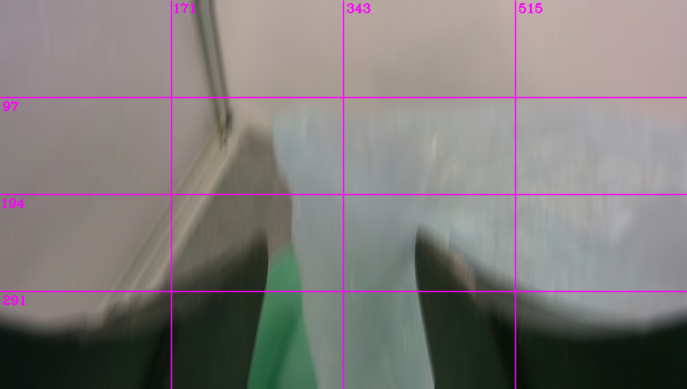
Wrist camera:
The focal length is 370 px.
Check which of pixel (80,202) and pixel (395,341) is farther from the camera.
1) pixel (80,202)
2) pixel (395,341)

1

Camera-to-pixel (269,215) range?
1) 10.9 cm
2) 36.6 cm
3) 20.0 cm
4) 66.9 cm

4

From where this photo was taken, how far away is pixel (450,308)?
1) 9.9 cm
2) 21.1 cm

1

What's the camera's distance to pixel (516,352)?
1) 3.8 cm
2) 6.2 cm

2

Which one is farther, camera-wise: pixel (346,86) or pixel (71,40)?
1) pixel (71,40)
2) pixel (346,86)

2

